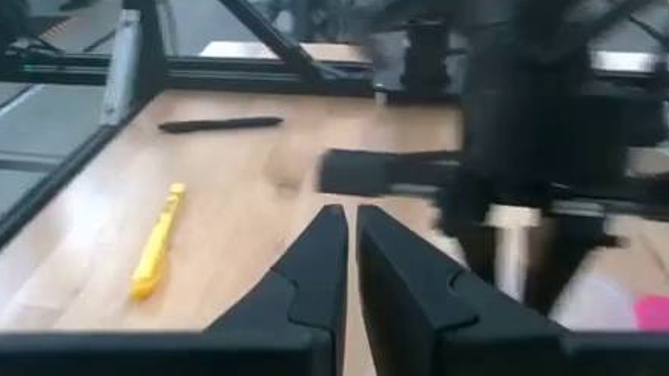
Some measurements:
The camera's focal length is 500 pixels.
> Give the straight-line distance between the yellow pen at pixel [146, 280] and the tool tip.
It's 30.0 centimeters.
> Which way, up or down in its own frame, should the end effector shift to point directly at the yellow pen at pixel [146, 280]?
Go down.
